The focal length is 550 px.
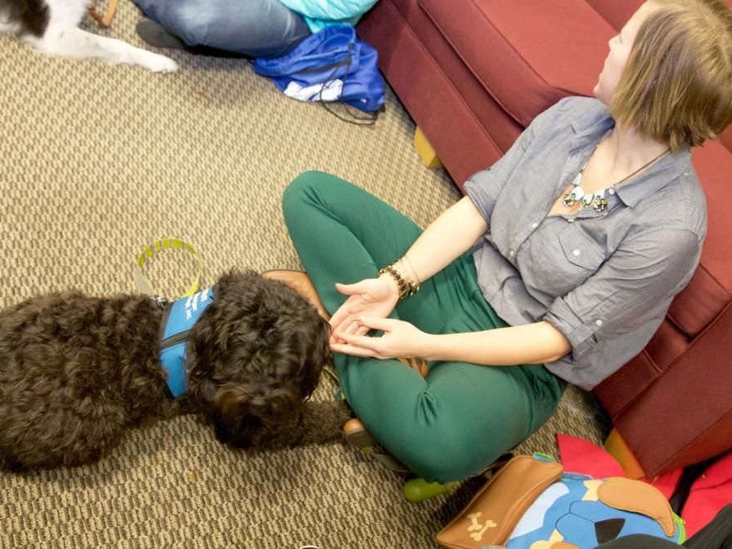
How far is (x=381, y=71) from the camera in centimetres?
225

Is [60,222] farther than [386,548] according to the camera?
Yes

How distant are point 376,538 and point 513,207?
0.87m

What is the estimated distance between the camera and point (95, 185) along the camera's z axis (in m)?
1.72

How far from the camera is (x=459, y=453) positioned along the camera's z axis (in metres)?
1.18

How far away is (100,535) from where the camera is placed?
122 centimetres

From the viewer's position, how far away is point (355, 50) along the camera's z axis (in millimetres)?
2099

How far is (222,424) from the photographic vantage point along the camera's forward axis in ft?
3.87

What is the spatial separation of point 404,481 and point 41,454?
837 millimetres

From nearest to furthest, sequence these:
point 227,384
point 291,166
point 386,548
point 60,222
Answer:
1. point 227,384
2. point 386,548
3. point 60,222
4. point 291,166

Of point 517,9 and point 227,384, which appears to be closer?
point 227,384

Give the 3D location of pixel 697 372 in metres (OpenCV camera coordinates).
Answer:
(0.80, 0.23, 1.31)

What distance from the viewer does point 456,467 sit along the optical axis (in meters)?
1.20

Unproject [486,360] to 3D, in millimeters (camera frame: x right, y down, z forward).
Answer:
(268, 191, 1231)

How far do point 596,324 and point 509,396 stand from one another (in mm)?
251

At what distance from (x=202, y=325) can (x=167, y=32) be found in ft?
4.76

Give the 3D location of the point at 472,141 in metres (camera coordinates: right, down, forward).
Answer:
(0.35, -0.44, 1.84)

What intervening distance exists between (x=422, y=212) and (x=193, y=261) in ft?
2.64

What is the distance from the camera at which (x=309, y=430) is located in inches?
54.5

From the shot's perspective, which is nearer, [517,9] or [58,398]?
[58,398]

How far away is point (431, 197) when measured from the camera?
203 cm

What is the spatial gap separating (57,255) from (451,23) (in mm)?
1383

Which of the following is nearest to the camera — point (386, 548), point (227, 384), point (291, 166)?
point (227, 384)
